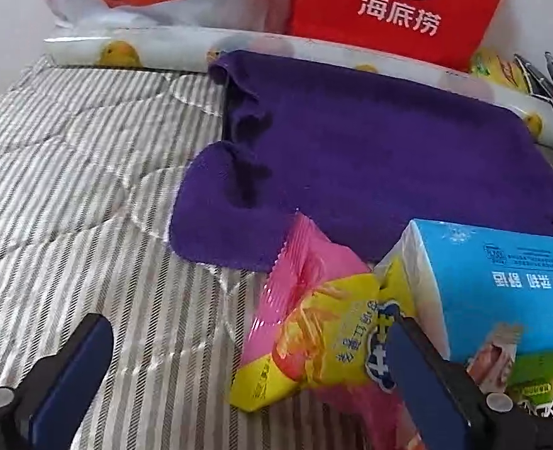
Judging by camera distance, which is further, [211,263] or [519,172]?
[519,172]

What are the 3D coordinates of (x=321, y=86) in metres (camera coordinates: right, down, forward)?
(0.045, -0.134, 0.359)

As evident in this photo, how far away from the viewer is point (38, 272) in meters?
0.201

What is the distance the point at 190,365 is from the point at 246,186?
0.122 meters

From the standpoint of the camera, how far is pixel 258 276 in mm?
232

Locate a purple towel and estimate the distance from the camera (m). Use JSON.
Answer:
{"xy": [368, 158], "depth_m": 0.322}

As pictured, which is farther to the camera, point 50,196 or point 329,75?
point 329,75

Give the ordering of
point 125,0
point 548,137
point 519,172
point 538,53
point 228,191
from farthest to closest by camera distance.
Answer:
point 538,53 > point 548,137 > point 519,172 > point 125,0 > point 228,191

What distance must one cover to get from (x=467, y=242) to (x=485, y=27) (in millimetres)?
326

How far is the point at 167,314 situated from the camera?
204mm

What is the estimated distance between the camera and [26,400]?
64 mm

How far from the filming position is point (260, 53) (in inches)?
13.46

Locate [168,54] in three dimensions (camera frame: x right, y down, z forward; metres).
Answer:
(-0.103, -0.166, 0.340)

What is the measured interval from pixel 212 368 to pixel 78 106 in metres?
0.260

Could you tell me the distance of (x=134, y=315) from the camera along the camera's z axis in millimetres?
199

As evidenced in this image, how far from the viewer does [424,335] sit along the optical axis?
0.330 ft

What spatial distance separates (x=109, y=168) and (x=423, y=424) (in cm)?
26.1

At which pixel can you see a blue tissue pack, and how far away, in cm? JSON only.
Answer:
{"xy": [511, 284], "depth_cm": 18.3}

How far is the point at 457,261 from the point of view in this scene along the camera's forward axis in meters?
0.189
